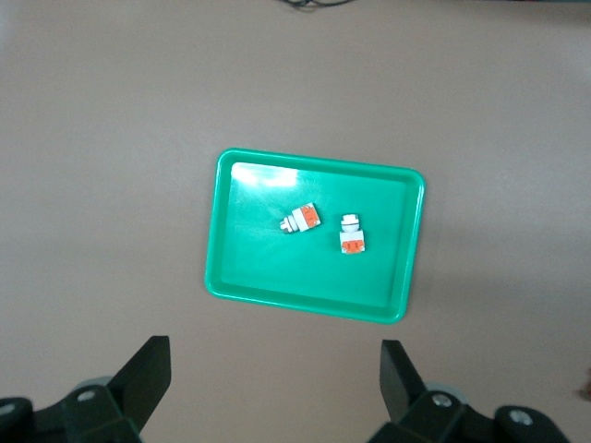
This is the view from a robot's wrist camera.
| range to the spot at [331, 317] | 615 mm |
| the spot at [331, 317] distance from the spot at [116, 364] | 410 mm |
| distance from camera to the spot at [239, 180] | 610 mm |
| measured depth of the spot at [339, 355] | 619 mm |
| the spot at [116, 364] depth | 661 mm |
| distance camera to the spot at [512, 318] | 586 mm |
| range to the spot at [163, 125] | 615 mm |
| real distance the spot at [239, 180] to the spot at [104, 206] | 252 mm |
